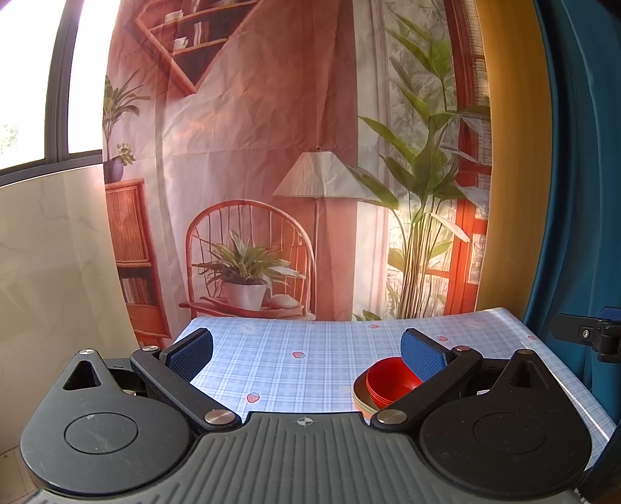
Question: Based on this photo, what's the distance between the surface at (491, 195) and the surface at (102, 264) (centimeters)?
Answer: 132.6 centimeters

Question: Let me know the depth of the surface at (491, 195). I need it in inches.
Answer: 25.8 inches

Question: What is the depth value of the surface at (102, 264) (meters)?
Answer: 0.924 meters

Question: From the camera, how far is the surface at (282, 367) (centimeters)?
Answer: 55.3 centimeters

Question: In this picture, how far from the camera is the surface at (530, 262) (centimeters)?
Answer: 73.1 centimeters

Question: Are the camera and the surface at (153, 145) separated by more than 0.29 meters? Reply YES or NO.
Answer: YES

